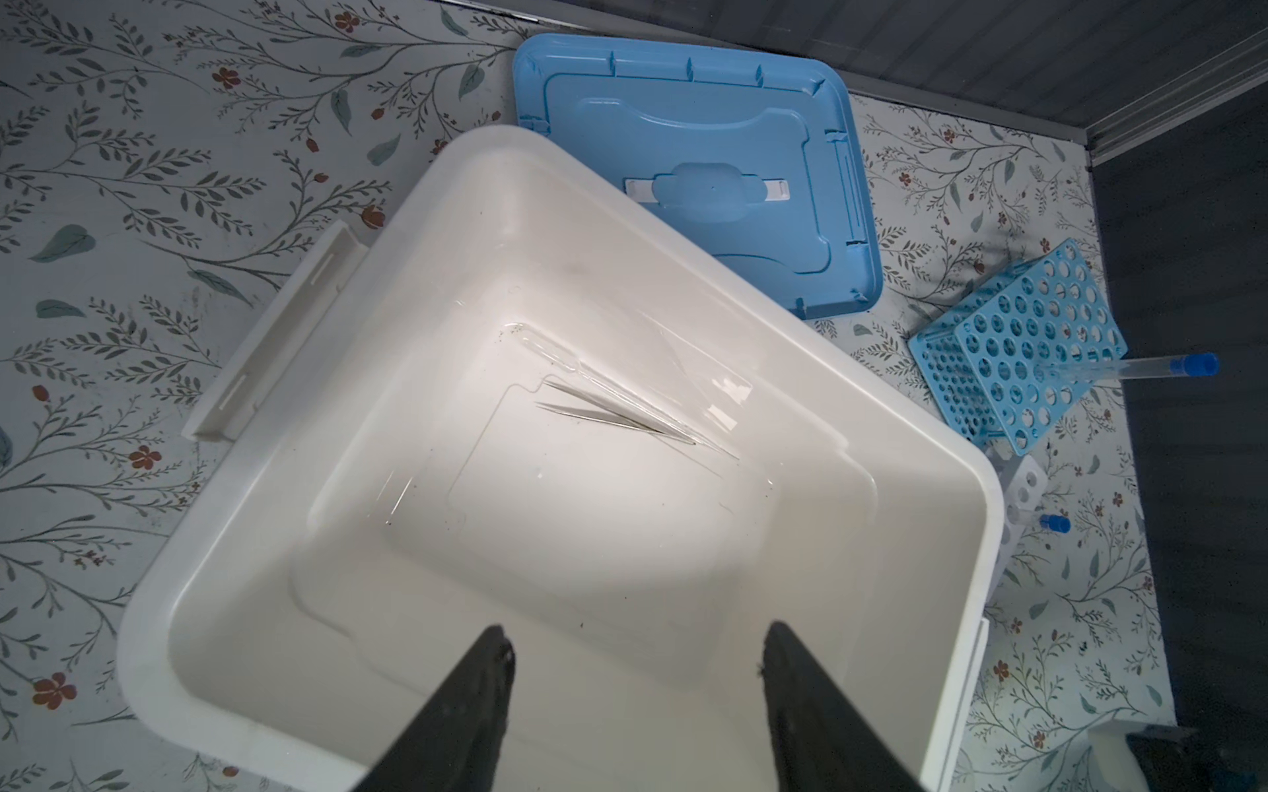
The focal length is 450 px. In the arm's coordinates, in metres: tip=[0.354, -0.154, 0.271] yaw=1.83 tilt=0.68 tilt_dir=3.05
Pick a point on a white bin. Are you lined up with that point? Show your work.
White bin: pixel (329, 383)
Spot straight below the gripper: (538, 526)
Gap right in the image ~ -0.090 m
Gap up in the image ~ 0.066 m
Image right, in the arm's axes = (cos(yaw), sin(yaw)) = (cos(1.83), sin(1.83)) = (-0.256, 0.967)
Image up, in the arm's axes = (-sin(yaw), cos(yaw)) = (-0.967, -0.256)
Move = gap right * image right + gap up * image up = -0.090 * (-0.256, 0.967) + 0.066 * (-0.967, -0.256) = (-0.041, -0.104) m
Target = tip + move = (0.354, -0.154) + (-0.041, -0.104) = (0.313, -0.258) m
Length of the move = sqrt((-0.041)**2 + (-0.104)**2) = 0.112 m
Lined up (within 0.02 m)? 0.112 >= 0.02, so no
